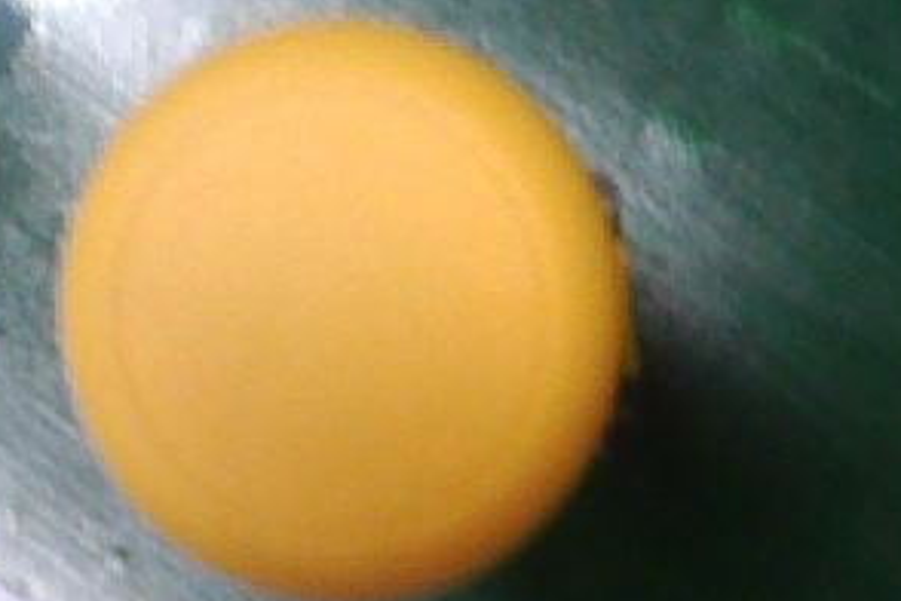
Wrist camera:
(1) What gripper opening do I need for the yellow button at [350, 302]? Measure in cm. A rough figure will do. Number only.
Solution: 3
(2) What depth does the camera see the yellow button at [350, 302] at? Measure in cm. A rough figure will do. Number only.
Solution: 9
